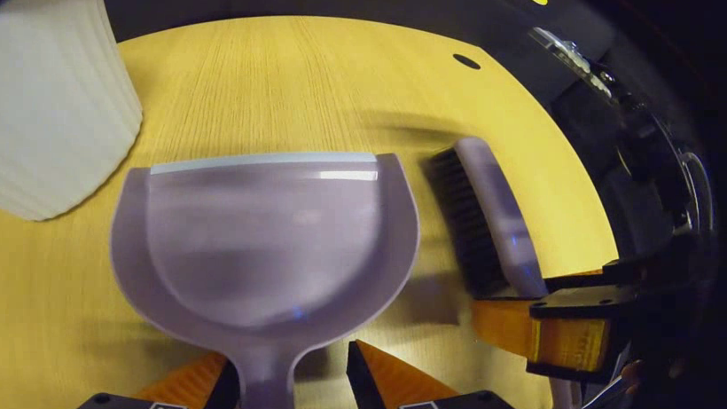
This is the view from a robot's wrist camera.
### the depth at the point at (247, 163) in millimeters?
155

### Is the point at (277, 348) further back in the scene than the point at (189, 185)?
no

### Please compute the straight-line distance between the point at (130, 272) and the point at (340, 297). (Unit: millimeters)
117

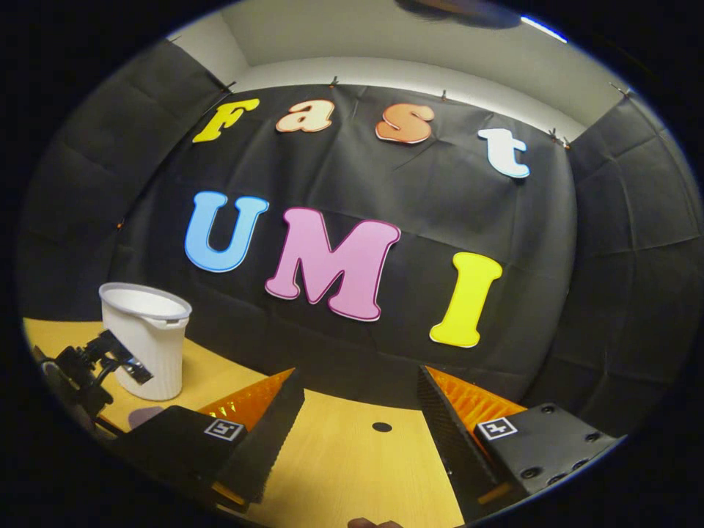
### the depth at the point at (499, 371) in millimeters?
524

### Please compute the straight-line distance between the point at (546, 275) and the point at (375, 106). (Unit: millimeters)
865

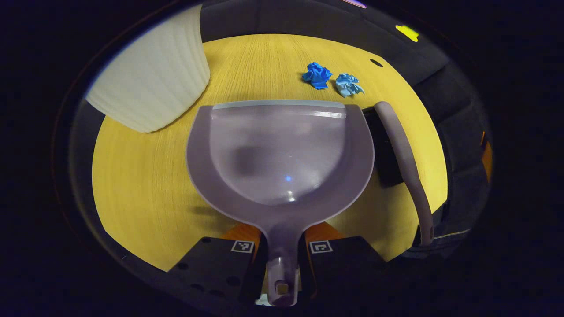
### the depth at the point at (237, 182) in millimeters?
146

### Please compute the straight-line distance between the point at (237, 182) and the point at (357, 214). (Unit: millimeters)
158

